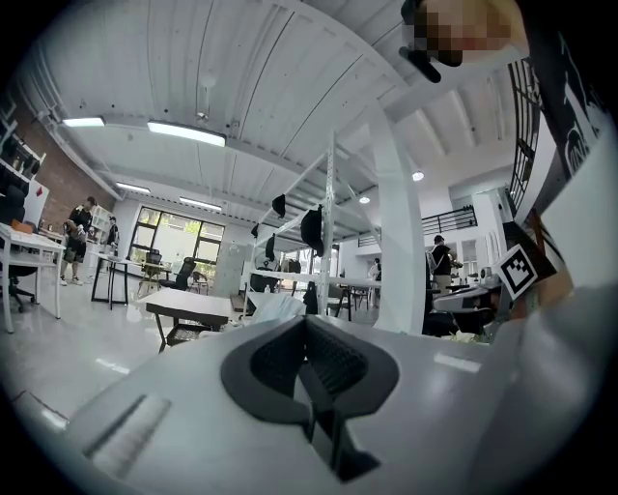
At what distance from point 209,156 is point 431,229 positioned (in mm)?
8285

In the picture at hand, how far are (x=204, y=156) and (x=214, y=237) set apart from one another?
2713 millimetres

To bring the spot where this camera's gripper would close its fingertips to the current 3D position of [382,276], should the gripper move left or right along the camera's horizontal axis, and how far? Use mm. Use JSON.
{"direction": "right", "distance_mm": 496}

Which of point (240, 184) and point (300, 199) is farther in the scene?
point (240, 184)

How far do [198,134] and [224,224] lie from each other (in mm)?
3522

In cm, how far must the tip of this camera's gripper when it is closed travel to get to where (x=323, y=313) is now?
59.5

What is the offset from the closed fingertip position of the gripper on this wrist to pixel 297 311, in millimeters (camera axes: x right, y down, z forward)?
(-41, 260, 531)

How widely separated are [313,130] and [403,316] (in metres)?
2.363

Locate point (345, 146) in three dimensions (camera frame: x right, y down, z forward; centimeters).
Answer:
(54.6, -133.2, 172.2)

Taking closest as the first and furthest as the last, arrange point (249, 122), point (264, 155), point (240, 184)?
point (249, 122) → point (264, 155) → point (240, 184)

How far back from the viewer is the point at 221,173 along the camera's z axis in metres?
2.851

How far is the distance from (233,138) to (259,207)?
2.287m

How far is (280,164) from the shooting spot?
2272 mm

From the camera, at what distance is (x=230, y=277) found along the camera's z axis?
4.437 meters

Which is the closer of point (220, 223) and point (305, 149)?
point (305, 149)

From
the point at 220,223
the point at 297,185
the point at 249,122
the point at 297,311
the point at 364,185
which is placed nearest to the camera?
the point at 297,311

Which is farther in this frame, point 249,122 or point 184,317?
point 249,122

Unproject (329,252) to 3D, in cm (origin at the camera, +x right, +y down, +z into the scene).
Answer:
(12.1, 4.1, 70.4)

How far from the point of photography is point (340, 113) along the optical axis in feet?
4.795

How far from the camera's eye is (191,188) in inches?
123.13

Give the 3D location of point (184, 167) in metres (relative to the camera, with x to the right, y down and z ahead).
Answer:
(-2.748, -1.761, 2.542)

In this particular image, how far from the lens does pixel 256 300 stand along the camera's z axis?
1.867 meters

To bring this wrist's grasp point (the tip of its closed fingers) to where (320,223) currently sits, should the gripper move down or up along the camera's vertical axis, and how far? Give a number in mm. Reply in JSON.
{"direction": "up", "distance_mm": 165}

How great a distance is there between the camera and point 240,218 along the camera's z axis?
498.0 cm

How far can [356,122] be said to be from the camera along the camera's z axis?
142.3 cm

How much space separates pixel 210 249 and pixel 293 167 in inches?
144.41

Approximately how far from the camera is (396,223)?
0.853m
